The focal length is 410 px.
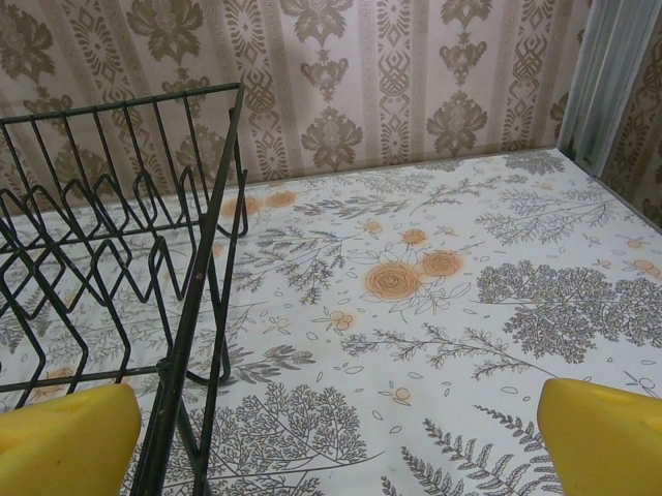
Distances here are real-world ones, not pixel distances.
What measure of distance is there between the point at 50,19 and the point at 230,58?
160 mm

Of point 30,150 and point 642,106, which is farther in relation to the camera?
point 30,150

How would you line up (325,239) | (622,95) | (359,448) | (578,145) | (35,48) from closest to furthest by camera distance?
(359,448)
(325,239)
(35,48)
(622,95)
(578,145)

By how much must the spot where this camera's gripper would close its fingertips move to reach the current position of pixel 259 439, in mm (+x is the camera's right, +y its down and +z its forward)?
(-41, 67, 122)

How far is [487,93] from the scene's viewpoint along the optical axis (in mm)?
437

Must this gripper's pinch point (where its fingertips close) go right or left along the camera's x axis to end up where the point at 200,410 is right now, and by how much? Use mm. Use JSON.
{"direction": "left", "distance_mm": 78}

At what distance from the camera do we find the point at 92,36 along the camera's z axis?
14.72 inches

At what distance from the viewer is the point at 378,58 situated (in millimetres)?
407

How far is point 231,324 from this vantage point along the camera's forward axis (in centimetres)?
28.1

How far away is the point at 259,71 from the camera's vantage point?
0.405 meters

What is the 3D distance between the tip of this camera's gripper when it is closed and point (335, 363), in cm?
16.0

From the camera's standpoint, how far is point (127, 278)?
32.3 centimetres

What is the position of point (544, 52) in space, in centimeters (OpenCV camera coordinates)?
(21.9, -20.3, 41.5)

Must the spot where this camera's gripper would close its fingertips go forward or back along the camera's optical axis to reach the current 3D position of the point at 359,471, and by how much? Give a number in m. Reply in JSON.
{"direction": "forward", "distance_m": 0.104}

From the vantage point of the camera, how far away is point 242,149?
45.3 cm

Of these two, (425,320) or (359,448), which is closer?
(359,448)

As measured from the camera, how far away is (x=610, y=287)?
0.898 feet

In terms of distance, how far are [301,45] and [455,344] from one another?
0.314 meters

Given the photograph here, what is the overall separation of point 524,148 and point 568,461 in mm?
464

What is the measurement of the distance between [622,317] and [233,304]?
0.857ft

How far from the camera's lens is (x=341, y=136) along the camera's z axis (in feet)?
1.490

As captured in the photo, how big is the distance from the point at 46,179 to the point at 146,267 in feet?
0.732

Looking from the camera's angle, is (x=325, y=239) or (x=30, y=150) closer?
(x=325, y=239)

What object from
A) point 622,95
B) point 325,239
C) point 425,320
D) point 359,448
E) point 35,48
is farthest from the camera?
point 622,95

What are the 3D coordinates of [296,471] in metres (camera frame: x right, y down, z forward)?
(-0.019, 0.112, 0.200)

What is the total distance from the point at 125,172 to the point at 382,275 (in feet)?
1.083

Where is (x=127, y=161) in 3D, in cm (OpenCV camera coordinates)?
(-23.1, -9.7, 45.0)
